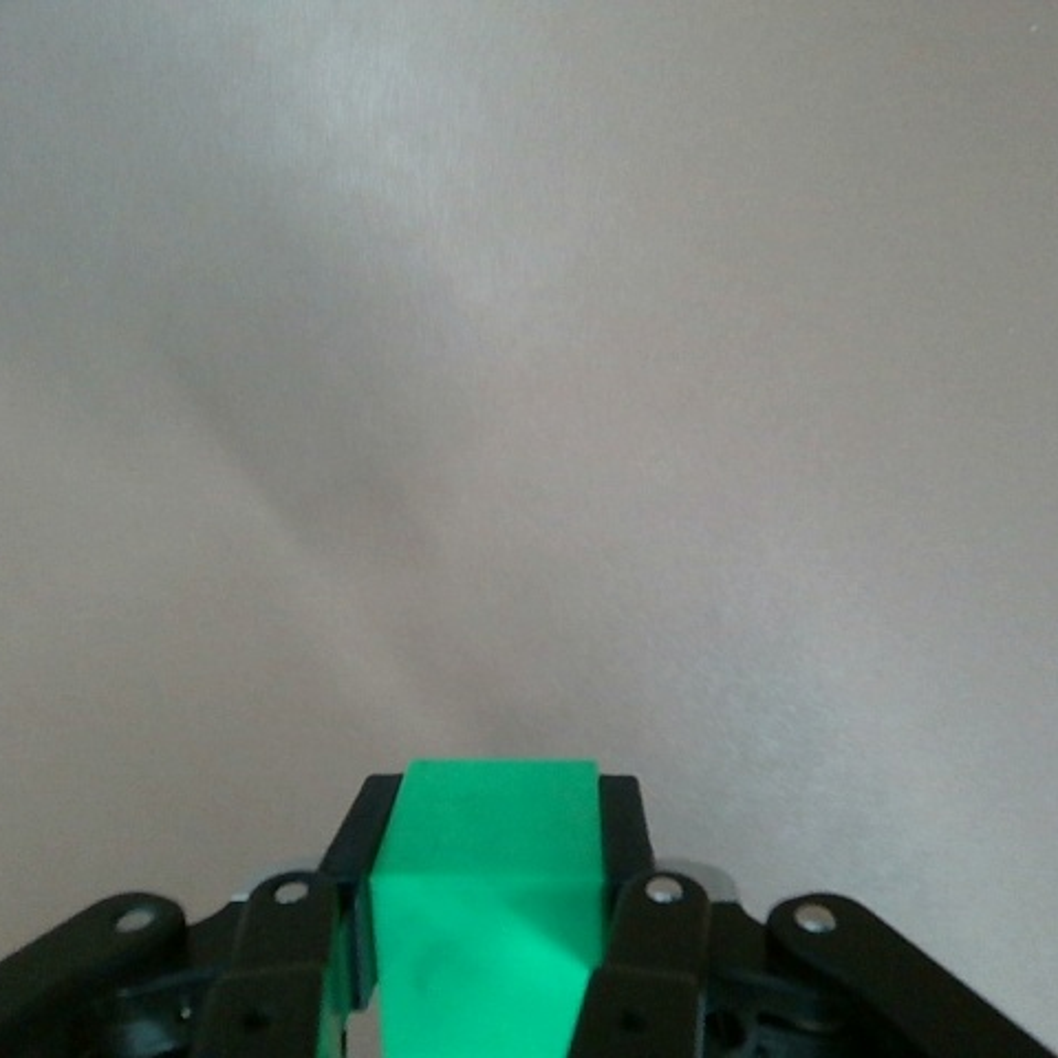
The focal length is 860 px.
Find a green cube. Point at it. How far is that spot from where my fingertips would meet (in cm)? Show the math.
Where the fingertips would meet: pixel (502, 861), depth ≈ 16.4 cm
Green cube: pixel (488, 876), depth ≈ 11.7 cm
Forward = object depth − fingertip depth = 11.7 − 16.4 = -4.7 cm
Right of the fingertips ≈ 0.1 cm
Down from the fingertips ≈ -1.6 cm
Distance = √(forward² + right² + down²) = √((-4.7)² + 0.1² + (-1.6)²) = 5.0 cm
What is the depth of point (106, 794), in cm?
26.9
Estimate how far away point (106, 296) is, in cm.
23.8
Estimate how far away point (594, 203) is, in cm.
23.7
